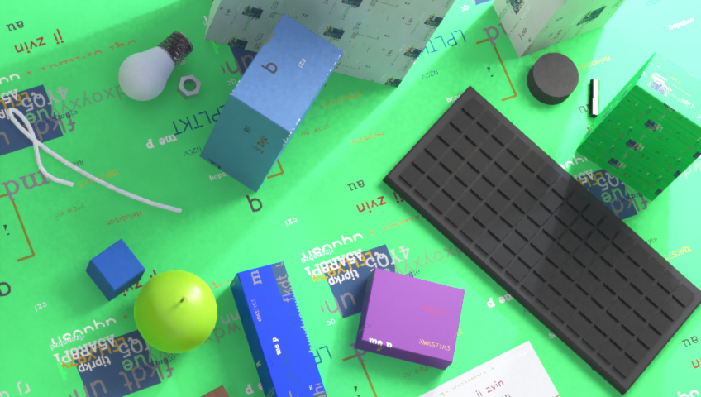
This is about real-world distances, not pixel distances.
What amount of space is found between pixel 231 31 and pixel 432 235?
0.268m

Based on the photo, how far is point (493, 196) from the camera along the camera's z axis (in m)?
2.375

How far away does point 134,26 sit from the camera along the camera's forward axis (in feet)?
7.767

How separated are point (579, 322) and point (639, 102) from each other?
22.0 cm

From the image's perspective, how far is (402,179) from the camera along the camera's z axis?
2.362 metres

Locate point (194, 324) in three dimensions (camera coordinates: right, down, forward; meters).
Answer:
(-0.137, 0.111, 2.223)

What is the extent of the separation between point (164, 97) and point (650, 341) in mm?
508

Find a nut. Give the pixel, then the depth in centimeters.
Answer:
[191, 81], 235.7 centimeters

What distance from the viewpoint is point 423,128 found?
239.9 centimetres

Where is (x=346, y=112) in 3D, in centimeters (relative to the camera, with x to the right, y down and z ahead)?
(-0.4, -8.2, 238.7)

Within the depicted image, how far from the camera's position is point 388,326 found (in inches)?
90.47

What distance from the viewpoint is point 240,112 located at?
2.209 m

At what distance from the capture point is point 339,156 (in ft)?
7.780

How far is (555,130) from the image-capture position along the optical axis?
95.64 inches

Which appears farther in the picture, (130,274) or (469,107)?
(469,107)

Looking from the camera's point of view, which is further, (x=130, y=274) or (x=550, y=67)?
(x=550, y=67)

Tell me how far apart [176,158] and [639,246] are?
0.446 meters

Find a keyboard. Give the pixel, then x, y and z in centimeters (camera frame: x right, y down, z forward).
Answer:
[545, 239], at (18.3, 3.8, 237.2)
